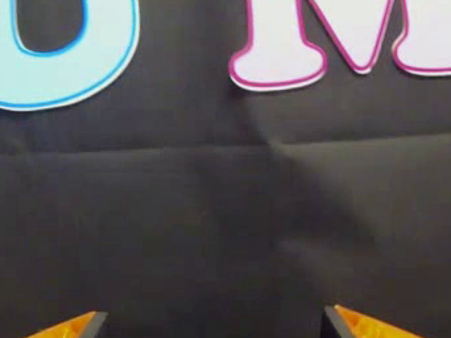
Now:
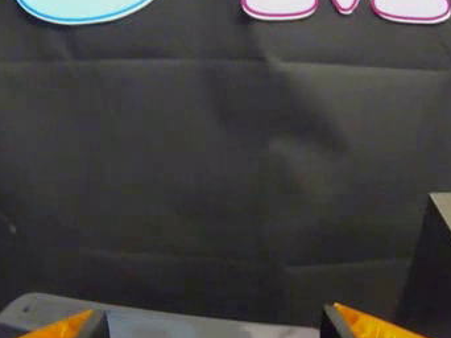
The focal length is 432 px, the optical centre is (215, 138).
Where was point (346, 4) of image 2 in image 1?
[362, 60]
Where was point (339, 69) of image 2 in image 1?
[359, 145]
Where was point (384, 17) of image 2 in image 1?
[411, 72]
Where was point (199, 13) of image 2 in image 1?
[180, 88]
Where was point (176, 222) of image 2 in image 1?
[175, 335]
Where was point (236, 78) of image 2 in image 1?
[232, 165]
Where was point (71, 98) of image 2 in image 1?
[36, 197]
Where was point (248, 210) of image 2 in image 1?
[261, 318]
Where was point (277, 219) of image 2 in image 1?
[296, 326]
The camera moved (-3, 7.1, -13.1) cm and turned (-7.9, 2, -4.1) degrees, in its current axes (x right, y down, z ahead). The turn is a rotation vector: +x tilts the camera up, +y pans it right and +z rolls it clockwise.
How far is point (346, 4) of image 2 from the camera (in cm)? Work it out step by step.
In image 1: (362, 60)
Lens distortion: too large to triangulate
Estimated depth ≈ 61.9 cm
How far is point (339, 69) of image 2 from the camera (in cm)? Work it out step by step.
In image 1: (359, 145)
Lens distortion: too large to triangulate
Estimated depth ≈ 64.6 cm
